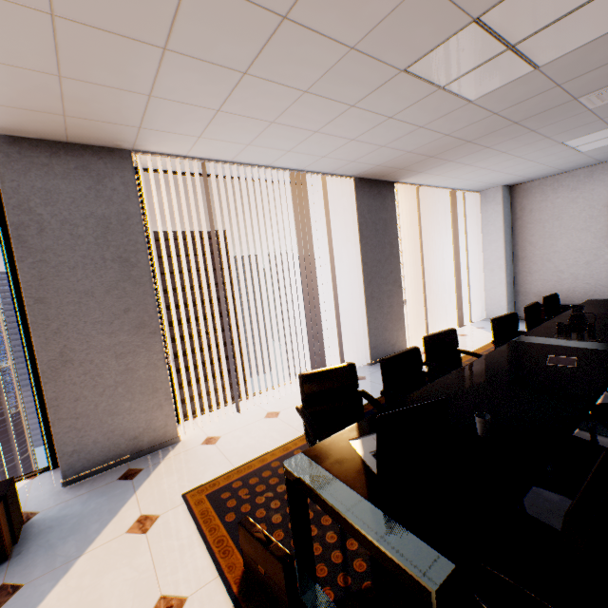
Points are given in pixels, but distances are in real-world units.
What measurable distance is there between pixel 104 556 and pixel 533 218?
8.44 m

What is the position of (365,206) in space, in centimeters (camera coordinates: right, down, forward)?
(98, -155, 484)

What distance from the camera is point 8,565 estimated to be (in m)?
1.96

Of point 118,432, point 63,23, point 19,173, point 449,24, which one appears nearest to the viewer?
point 63,23

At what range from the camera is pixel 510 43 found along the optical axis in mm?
2020

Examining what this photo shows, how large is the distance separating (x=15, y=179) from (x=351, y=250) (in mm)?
3974

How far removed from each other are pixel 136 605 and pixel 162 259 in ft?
197

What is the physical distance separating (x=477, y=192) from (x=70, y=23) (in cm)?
749

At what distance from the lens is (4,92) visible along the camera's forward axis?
1.95 meters

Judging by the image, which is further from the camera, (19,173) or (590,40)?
(19,173)

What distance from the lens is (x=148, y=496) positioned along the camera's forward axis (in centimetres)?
246

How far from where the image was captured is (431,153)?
4.00 metres

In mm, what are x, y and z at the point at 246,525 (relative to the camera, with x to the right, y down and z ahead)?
(-320, 1234, 1691)

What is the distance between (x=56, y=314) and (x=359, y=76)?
10.3 feet

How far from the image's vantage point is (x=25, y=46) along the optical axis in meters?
1.61

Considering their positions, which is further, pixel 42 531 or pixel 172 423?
pixel 172 423

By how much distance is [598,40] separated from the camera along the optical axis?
2.09m

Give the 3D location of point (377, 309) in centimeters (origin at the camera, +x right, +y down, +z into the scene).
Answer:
(123, 9, 506)

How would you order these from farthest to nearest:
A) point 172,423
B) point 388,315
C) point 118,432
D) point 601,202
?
point 601,202 > point 388,315 > point 172,423 > point 118,432

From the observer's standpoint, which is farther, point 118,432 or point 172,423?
point 172,423

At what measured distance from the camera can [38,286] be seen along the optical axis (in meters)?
2.57

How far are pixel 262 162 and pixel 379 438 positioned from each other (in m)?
3.39

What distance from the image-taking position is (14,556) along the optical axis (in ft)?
6.64
